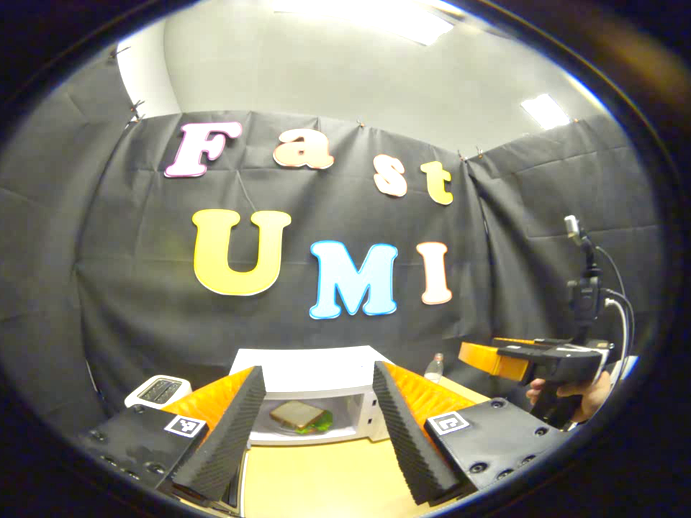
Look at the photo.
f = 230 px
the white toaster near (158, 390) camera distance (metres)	0.349
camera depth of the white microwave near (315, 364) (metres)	0.551
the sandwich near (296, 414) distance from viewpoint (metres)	0.522
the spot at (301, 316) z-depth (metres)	0.763
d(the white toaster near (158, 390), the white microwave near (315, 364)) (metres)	0.451
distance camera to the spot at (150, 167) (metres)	0.622
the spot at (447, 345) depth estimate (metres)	0.938
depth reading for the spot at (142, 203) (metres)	0.589
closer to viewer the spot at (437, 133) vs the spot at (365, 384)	spot at (365, 384)
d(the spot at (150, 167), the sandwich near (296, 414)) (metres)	1.173
